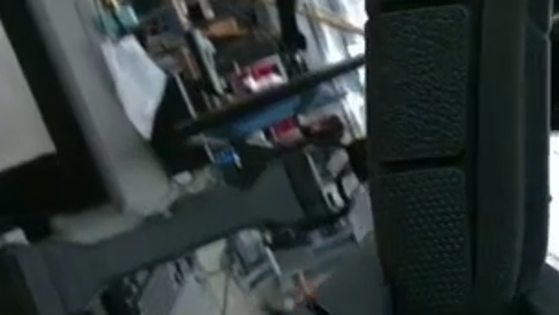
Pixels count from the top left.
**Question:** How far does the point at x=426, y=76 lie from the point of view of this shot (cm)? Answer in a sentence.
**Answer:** It's 8.2 centimetres away.

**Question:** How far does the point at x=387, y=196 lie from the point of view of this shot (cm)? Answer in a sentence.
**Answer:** It's 8.4 centimetres away.

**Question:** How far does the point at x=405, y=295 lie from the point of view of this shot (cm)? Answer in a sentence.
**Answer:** It's 8.3 centimetres away.

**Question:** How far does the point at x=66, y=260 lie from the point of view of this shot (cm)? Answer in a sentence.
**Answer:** It's 52.6 centimetres away.

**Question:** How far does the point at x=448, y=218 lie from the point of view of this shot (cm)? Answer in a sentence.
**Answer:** It's 8.1 centimetres away.

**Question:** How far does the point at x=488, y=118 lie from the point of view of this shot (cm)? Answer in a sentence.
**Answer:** It's 8.0 centimetres away.

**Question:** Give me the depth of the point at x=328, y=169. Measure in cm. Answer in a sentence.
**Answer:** It's roughly 63.3 centimetres from the lens.

